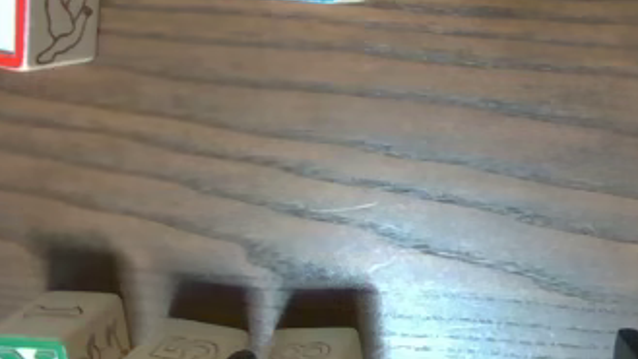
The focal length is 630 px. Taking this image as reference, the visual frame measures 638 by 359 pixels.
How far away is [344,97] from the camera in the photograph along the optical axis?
0.19 metres

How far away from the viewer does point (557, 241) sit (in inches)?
7.12

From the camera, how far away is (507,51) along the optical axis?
0.559 ft

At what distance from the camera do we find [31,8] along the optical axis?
0.580 feet

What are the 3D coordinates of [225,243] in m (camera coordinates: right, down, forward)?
(-0.029, 0.021, 0.214)

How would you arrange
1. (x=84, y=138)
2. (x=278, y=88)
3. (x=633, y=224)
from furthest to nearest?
1. (x=84, y=138)
2. (x=278, y=88)
3. (x=633, y=224)

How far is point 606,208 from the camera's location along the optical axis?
0.17 m

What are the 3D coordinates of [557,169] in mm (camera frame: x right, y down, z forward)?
(69, -3, 175)

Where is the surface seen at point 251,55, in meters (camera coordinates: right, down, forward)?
(-0.019, -0.037, 0.193)

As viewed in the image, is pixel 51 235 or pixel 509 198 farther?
pixel 51 235

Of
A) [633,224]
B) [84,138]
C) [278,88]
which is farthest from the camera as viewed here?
[84,138]

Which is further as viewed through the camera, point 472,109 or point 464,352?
point 464,352

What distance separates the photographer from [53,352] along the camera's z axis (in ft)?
0.68

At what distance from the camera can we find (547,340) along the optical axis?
190mm

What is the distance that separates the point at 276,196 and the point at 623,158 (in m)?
0.11

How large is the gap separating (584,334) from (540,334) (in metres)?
0.01

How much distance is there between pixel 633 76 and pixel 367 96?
0.248 feet

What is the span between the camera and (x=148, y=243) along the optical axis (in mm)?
223

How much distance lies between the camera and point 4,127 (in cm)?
22.6

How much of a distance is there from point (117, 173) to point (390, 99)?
0.311ft

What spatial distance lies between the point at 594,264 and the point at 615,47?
65 mm

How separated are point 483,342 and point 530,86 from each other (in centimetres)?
8.3

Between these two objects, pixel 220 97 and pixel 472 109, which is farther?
pixel 220 97
